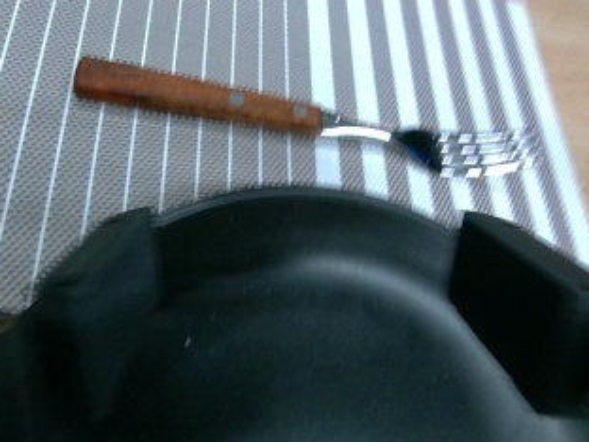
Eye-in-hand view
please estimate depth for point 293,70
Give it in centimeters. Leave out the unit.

19.1

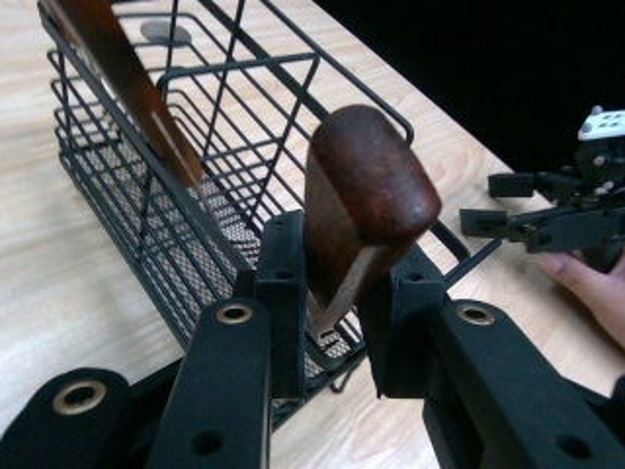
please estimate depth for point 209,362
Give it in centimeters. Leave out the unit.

6.0

